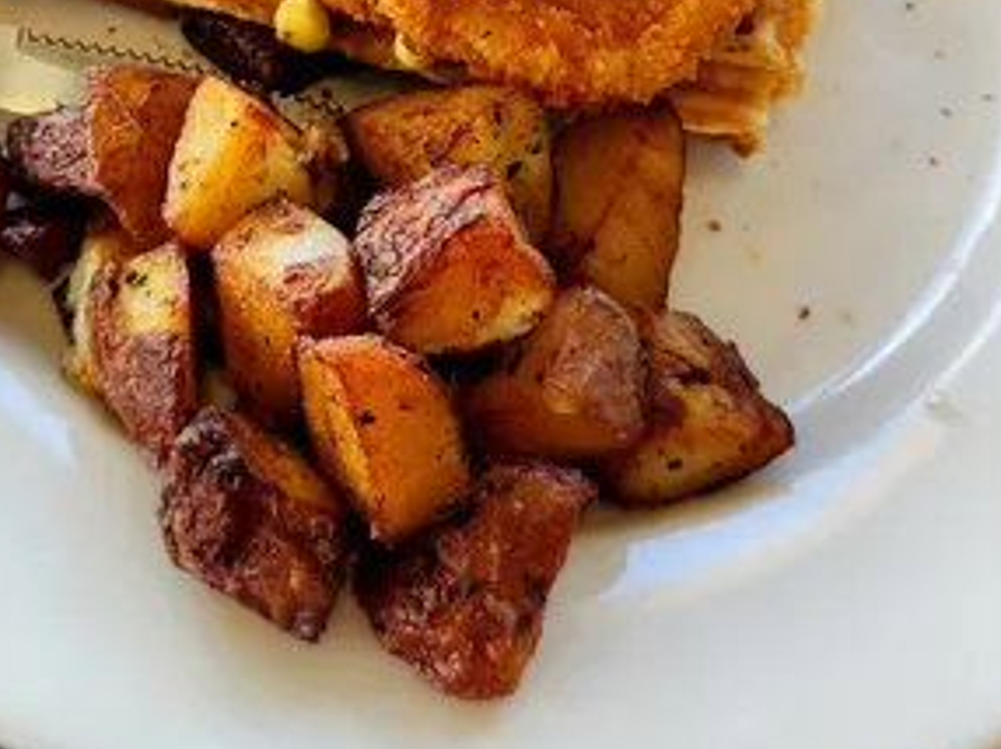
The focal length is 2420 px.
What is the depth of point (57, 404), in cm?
39.7
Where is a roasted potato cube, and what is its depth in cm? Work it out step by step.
Location: (257, 523)
Endpoints: (187, 428), (327, 621)
Span in the image = sqrt((327 - 187)^2 + (621 - 428)^2) = 238 px
Physical span ≈ 3.6 cm
Depth = focal length * physical span / span in the image = 2420 * 3.6 / 238 = 36.6 cm
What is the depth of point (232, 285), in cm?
38.4
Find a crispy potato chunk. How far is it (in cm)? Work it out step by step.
Location: (477, 582)
Endpoints: (411, 666), (568, 474)
Span in the image = sqrt((568 - 411)^2 + (666 - 474)^2) = 248 px
Physical span ≈ 3.7 cm
Depth = focal length * physical span / span in the image = 2420 * 3.7 / 248 = 36.1 cm
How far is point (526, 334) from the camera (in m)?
0.380
